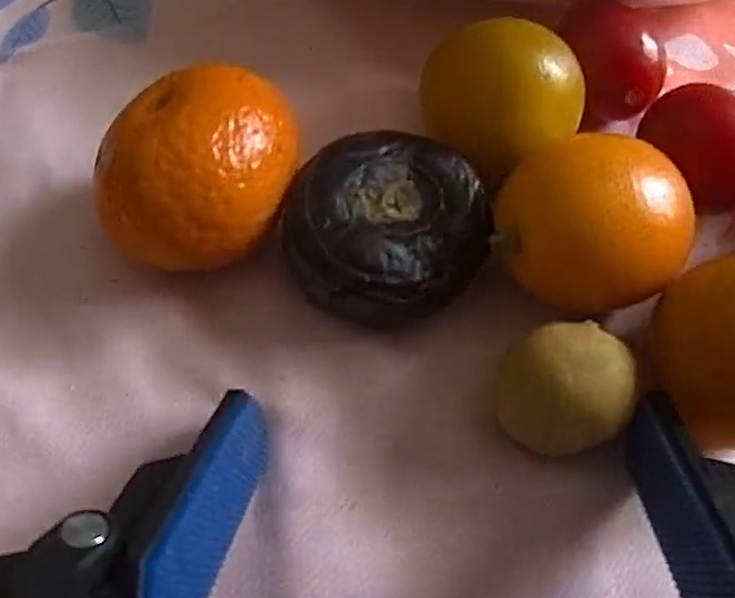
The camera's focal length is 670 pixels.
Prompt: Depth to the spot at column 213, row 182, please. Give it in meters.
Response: 0.117m

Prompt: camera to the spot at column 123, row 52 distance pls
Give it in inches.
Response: 7.0in

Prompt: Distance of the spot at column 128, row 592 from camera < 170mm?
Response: yes

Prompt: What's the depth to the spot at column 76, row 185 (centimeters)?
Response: 15.6cm

